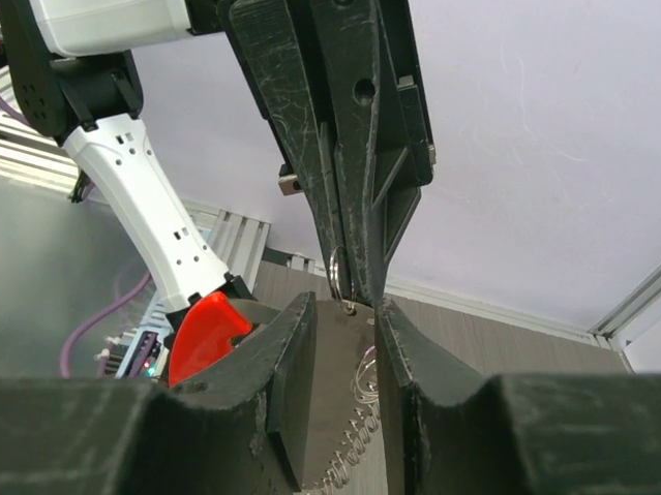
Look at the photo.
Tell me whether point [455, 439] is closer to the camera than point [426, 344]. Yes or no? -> Yes
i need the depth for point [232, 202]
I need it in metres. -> 0.779
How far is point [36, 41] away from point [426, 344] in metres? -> 0.426
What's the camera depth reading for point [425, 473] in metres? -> 0.062
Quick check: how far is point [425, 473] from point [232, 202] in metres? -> 0.748
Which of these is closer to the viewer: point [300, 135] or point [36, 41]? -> point [300, 135]
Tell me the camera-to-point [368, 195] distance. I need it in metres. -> 0.162
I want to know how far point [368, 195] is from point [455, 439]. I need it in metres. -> 0.120
